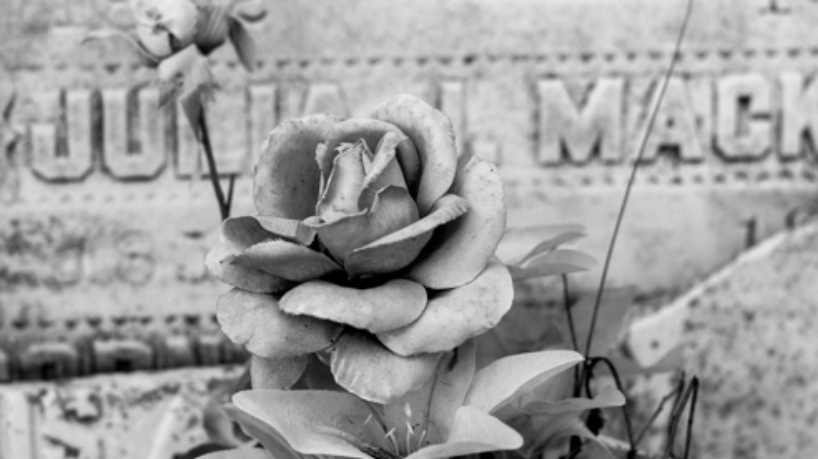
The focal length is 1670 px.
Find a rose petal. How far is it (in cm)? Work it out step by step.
Location: (358, 303)
Endpoints: (278, 301), (424, 305)
Apparent size = sqrt((424 - 278)**2 + (305 - 301)**2) = 146 px
Real size ~ 4.3 cm
Distance = focal length * real size / apparent size = 1670 * 4.3 / 146 = 49.2 cm
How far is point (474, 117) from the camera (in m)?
0.850
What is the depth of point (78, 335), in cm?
83.3
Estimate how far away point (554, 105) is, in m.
0.853
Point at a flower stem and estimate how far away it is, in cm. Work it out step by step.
Location: (213, 165)
Endpoints: (198, 110), (226, 218)
Apparent size = sqrt((226 - 198)**2 + (218 - 110)**2) = 112 px
Real size ~ 4.2 cm
Distance = focal length * real size / apparent size = 1670 * 4.2 / 112 = 62.6 cm
